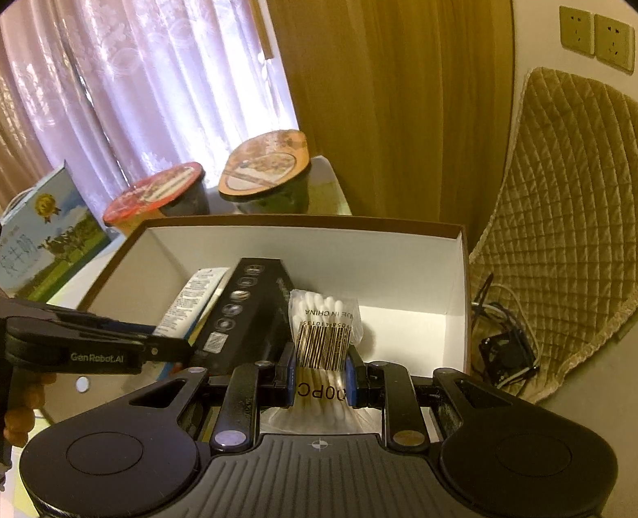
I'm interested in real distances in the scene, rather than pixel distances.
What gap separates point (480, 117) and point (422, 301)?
526 mm

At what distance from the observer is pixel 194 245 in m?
0.316

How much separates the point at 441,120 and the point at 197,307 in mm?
582

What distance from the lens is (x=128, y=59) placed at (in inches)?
35.71

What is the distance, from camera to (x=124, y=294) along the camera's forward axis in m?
0.289

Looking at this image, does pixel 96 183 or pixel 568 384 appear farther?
pixel 96 183

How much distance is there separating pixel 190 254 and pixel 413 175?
1.648ft

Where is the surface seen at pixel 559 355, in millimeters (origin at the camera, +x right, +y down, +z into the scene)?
(475, 180, 437)

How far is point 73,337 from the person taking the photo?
0.406 feet

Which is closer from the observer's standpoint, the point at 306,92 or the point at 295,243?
the point at 295,243

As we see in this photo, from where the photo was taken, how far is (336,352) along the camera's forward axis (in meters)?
0.125

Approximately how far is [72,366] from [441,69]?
0.671 meters

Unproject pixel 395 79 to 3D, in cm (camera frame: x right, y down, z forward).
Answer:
(14.1, -33.6, 48.5)

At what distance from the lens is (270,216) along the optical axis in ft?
0.842

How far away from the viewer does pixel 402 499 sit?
0.037m

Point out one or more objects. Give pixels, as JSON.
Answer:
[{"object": "milk carton box", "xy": [43, 236]}]

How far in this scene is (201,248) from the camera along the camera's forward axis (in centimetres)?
31.7

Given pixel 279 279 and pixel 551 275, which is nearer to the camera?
pixel 279 279
